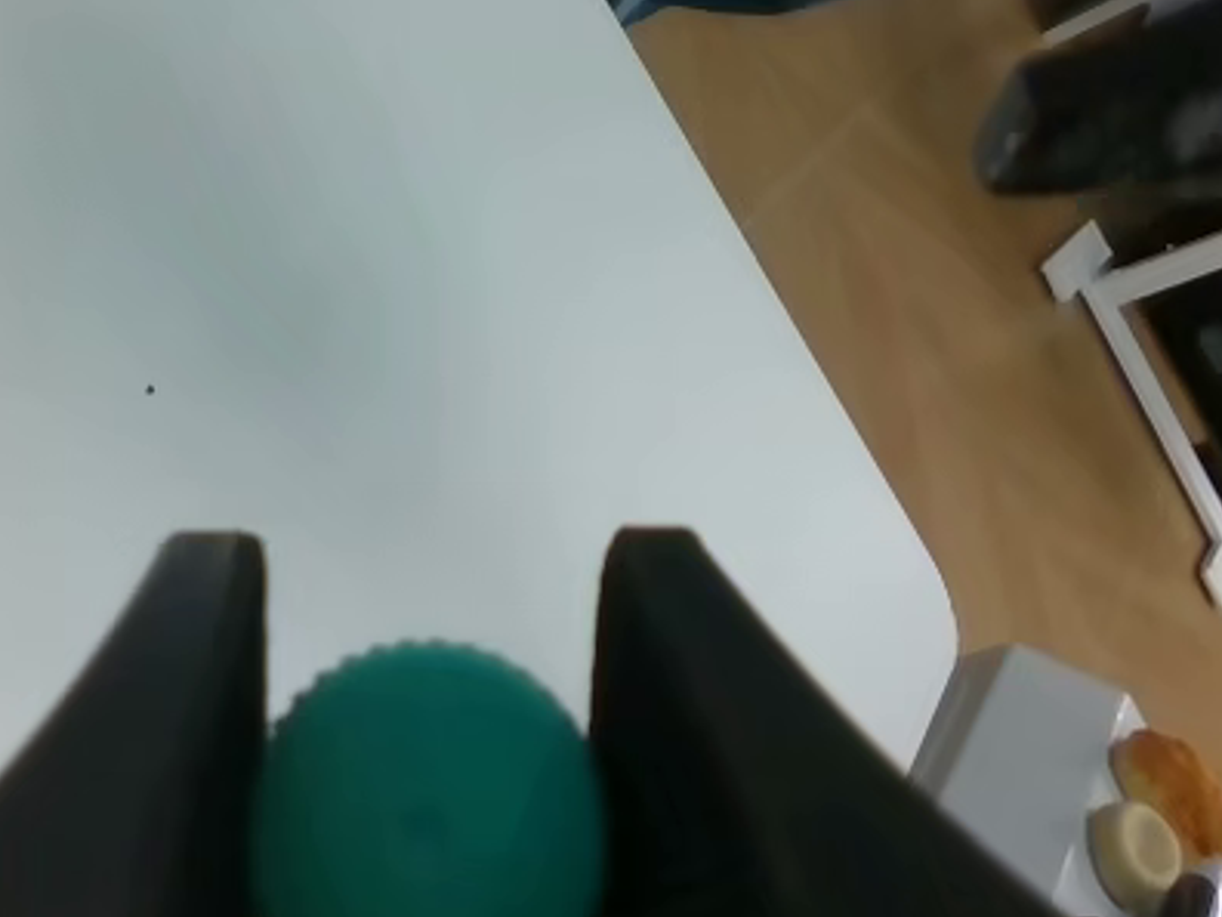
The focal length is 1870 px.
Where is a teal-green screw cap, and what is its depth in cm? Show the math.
Position in the image: (424, 810)
Edge pixels: (257, 790), (600, 790)
Apparent size = 600 - 257 = 343 px
True size ≈ 1.8 cm
Depth = focal length · true size / apparent size = 1870 · 1.8 / 343 = 9.8 cm
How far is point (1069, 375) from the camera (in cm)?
287.4
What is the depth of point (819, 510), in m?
0.578
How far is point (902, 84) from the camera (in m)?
2.819
